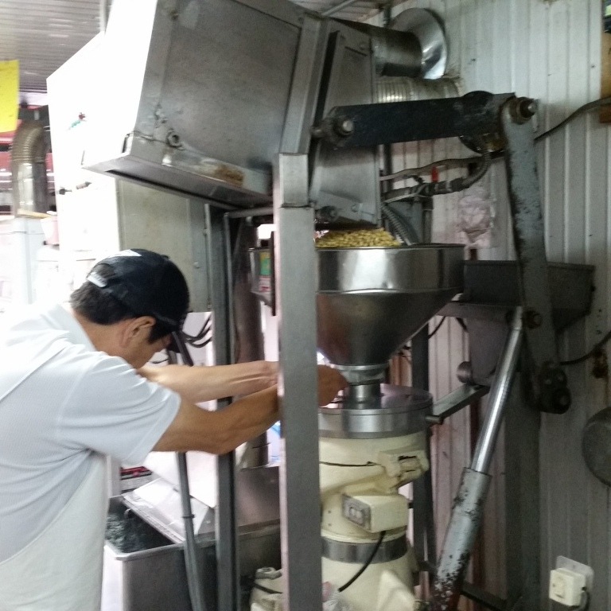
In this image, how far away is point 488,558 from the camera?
77.1 inches

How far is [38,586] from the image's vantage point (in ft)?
3.88

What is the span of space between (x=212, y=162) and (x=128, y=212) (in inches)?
17.7

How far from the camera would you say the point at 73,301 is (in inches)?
50.7

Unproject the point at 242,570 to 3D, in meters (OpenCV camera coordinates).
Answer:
(-0.17, 0.73, 1.75)

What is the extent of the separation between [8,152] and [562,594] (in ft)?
11.5

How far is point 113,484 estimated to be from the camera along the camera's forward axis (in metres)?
2.62

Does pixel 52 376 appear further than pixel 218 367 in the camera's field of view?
No

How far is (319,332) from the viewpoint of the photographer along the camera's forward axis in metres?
1.45

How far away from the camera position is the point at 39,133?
2967 millimetres

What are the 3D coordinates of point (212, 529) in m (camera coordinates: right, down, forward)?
(-0.25, 0.61, 1.72)

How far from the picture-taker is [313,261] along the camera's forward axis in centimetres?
123

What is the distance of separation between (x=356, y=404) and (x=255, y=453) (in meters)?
0.68

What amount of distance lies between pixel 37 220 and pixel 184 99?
2127 mm

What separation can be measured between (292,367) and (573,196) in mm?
913

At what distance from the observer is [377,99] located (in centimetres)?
169

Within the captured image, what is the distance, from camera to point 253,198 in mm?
1479

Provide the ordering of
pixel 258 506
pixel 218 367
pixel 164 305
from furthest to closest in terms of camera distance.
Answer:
pixel 258 506 → pixel 218 367 → pixel 164 305

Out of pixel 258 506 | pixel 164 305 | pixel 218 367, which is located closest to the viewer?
pixel 164 305

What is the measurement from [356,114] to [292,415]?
0.61 metres

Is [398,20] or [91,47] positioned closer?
[91,47]

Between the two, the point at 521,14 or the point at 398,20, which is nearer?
the point at 521,14

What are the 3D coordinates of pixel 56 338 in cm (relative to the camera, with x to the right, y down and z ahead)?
(-45, 6, 115)
